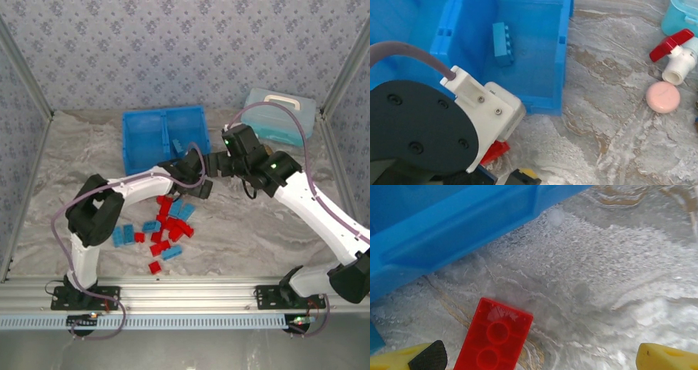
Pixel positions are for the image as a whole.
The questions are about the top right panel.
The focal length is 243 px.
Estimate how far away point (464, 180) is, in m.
0.209
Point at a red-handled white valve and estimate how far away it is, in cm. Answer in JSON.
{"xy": [677, 55], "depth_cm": 36.2}
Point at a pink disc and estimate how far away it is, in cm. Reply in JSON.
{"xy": [662, 97], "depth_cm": 35.7}
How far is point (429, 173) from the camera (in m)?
0.111
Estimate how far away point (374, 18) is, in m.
0.360
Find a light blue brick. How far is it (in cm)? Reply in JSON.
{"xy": [502, 43], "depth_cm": 38.3}
